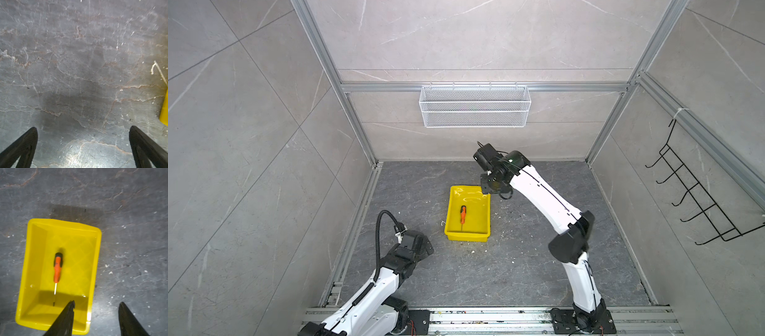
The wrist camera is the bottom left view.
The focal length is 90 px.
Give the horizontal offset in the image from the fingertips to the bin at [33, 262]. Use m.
0.16 meters left
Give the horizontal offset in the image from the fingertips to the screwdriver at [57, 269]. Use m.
0.11 meters left
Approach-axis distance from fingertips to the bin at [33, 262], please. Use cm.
15 centimeters
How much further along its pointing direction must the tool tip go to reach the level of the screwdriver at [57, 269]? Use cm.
16 centimeters
